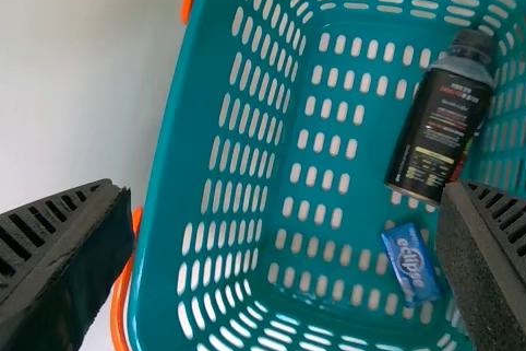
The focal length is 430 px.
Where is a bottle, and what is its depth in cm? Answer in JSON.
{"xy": [443, 121], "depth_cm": 37.6}
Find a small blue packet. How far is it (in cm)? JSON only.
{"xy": [411, 262], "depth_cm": 41.3}
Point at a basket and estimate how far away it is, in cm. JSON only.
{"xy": [167, 195], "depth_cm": 27.8}
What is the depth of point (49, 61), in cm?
39.9
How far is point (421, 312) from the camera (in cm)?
42.8
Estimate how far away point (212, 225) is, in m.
0.346
